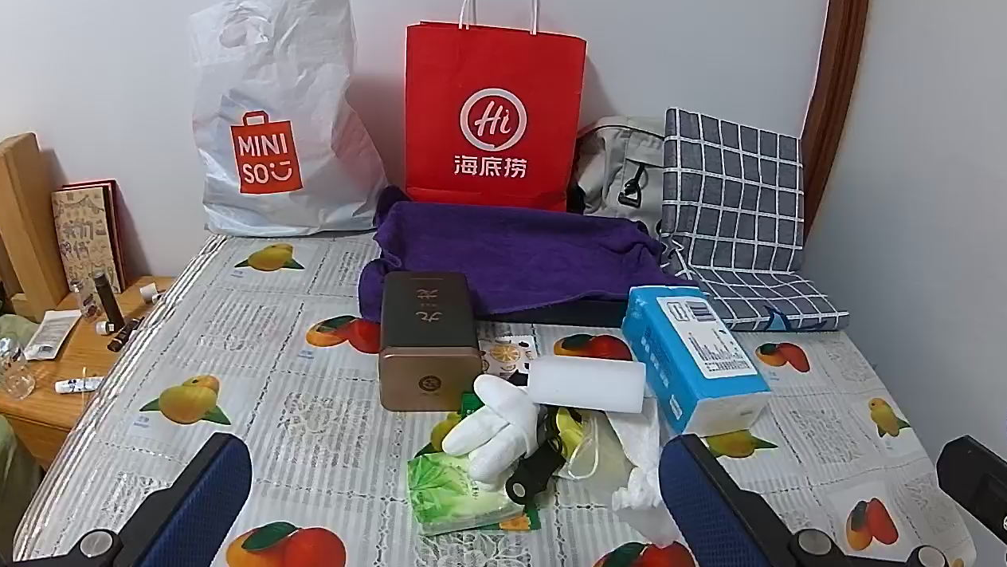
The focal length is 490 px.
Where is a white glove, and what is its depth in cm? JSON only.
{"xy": [497, 433], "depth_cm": 32.6}
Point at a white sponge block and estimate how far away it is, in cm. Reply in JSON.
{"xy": [581, 383], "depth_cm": 32.1}
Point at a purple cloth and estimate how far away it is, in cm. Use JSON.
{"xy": [515, 257], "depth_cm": 61.8}
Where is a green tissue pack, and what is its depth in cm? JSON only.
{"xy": [448, 502], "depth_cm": 30.7}
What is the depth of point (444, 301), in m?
0.430
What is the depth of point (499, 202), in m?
0.668
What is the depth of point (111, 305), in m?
0.677
